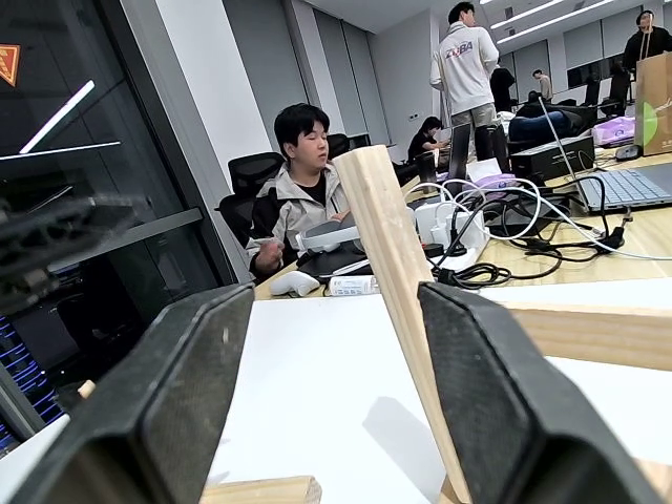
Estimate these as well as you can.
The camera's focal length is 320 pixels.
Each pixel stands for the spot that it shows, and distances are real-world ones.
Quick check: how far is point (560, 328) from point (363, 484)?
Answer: 7.3 in
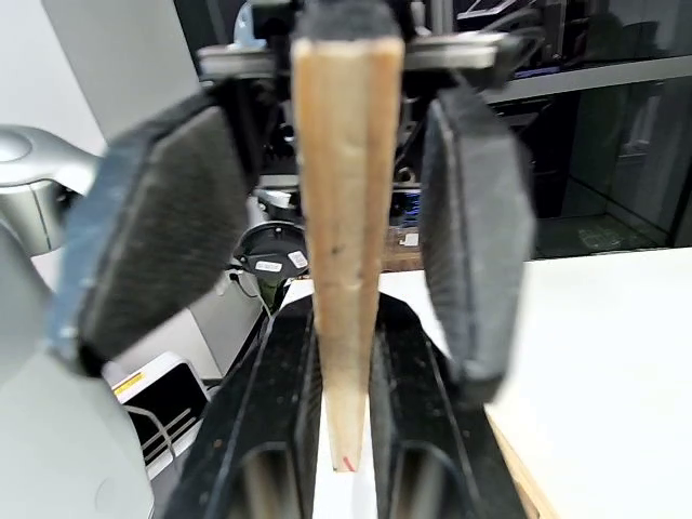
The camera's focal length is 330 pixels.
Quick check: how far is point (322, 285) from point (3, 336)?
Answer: 9.0 in
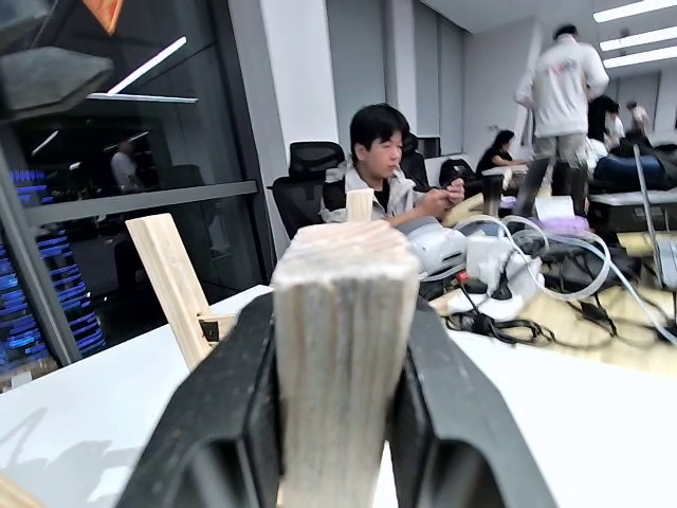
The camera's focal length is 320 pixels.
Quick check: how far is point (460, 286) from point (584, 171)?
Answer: 28.0 in
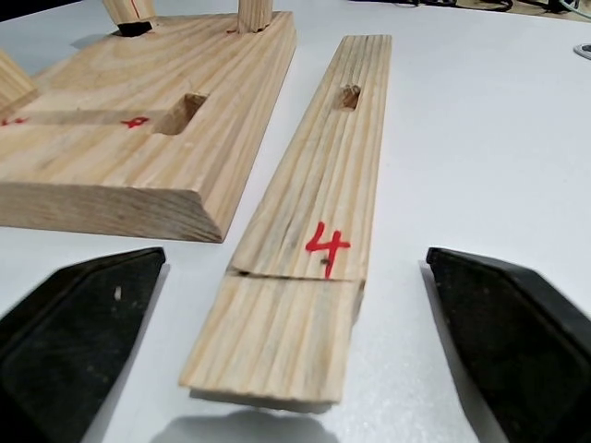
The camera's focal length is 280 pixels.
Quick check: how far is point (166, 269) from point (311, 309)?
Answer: 2.5 in
